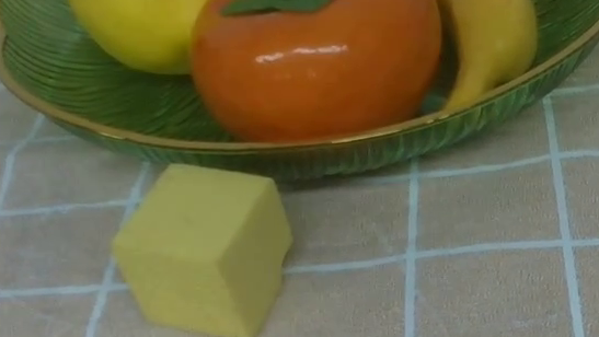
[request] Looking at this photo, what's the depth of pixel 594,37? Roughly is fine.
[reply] Roughly 31 cm
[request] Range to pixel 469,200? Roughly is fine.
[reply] Roughly 32 cm
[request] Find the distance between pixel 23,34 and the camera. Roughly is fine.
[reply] Roughly 40 cm
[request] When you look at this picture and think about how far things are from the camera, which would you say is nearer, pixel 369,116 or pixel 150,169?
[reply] Pixel 369,116
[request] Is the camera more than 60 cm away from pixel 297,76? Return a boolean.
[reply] False
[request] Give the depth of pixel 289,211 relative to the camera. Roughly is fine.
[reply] Roughly 33 cm
